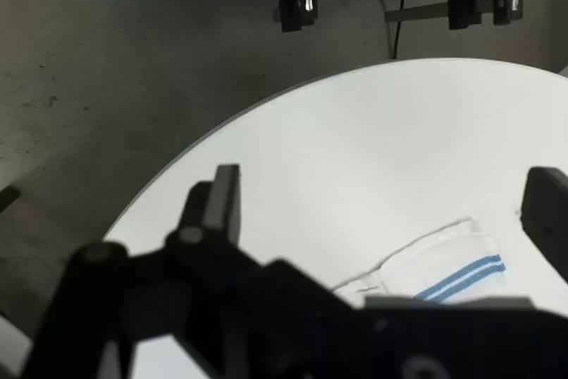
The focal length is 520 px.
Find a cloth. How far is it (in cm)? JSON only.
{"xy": [446, 268], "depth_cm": 59.5}
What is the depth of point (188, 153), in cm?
53.7
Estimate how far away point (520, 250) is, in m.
0.606
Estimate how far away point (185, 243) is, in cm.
11.1
